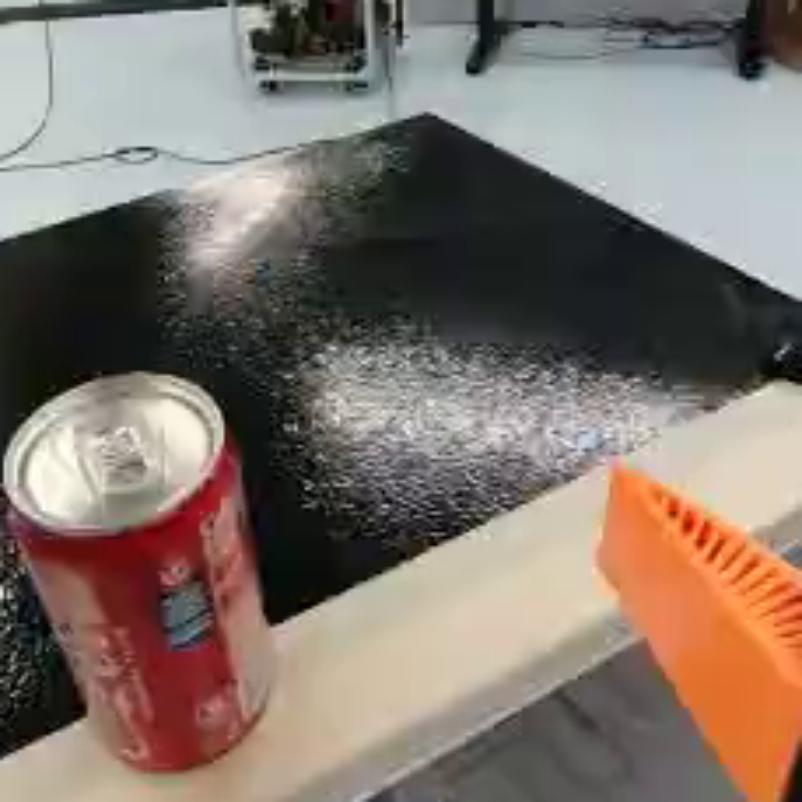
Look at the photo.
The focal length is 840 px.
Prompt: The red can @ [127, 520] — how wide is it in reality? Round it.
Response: 5 centimeters.

